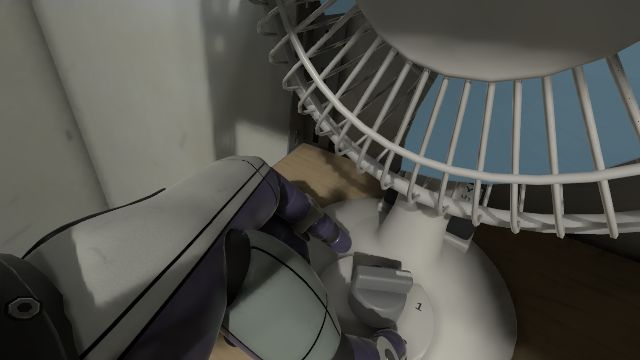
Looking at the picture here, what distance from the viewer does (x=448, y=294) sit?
0.191m

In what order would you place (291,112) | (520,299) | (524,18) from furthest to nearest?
(291,112) > (520,299) > (524,18)

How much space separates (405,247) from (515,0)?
14.9 cm

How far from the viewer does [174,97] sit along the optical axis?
0.477 meters

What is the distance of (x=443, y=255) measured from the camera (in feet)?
0.686

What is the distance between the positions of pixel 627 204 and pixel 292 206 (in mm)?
318

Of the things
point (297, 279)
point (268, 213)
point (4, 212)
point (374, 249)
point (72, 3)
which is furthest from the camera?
point (4, 212)

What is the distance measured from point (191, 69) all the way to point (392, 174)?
0.392 metres

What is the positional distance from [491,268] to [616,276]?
0.134 meters

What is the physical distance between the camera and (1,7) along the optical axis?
1.622 feet

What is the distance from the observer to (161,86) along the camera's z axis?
0.479 meters

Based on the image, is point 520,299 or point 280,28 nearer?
point 280,28

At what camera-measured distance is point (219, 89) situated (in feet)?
1.401

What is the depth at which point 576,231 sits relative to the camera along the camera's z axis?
0.111 metres

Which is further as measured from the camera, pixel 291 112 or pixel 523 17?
pixel 291 112

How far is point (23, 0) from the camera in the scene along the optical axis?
20.26 inches

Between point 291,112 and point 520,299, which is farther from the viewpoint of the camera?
point 291,112

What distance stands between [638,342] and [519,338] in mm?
91

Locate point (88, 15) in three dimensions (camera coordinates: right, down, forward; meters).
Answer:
(-0.364, -0.259, 0.475)

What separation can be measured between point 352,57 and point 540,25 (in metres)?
0.279

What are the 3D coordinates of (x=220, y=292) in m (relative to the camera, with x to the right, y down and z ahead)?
(-0.023, 0.026, 0.069)

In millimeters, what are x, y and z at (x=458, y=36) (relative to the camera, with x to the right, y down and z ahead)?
(32, -33, 70)

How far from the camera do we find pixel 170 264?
6.1 cm
